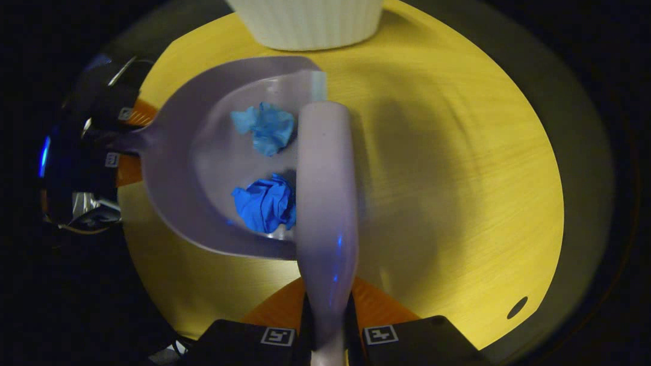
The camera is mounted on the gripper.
In camera coordinates, the spot at (442, 103) has a depth of 17.7 cm.
The depth of the spot at (368, 153) is 17.3 cm.
Of the pair the spot at (385, 257) and the spot at (418, 73), the one farther out is the spot at (418, 73).
From the look of it, the spot at (444, 177) is 16.3 cm from the camera.
The estimated depth of the spot at (432, 149) from the camera is 16.9 cm.
The spot at (412, 132) is at a depth of 17.3 cm.
The direct distance between the spot at (368, 153) and the spot at (444, 177) works out to 8.1 cm.
